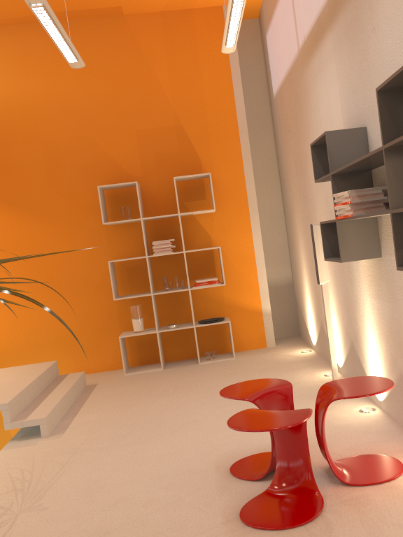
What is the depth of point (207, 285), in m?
6.671
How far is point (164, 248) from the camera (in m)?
6.652
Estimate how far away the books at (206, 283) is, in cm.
667.7
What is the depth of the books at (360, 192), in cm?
349.3
